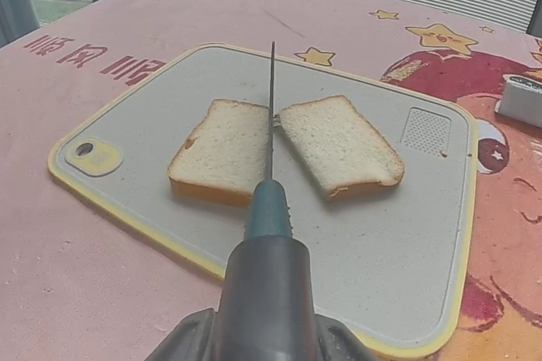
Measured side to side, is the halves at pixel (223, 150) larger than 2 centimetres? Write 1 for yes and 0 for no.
1
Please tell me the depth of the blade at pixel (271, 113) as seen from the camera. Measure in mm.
I'd say 211 millimetres.
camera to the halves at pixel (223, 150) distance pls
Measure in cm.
Looks like 19.2 centimetres.
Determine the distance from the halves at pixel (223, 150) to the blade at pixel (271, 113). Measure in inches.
About 1.6 inches apart.
